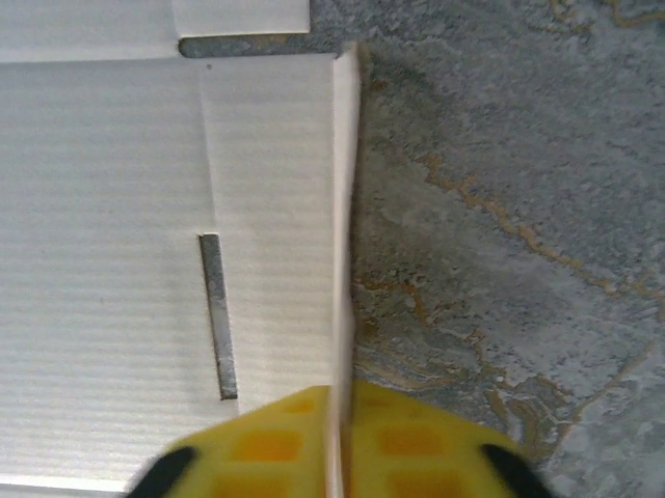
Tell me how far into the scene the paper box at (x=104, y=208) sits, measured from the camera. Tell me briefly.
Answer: Maybe 10.2 centimetres.
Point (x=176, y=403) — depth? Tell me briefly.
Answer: 12.1 centimetres.
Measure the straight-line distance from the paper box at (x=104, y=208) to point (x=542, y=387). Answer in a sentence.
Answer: That's roughly 12.3 centimetres.
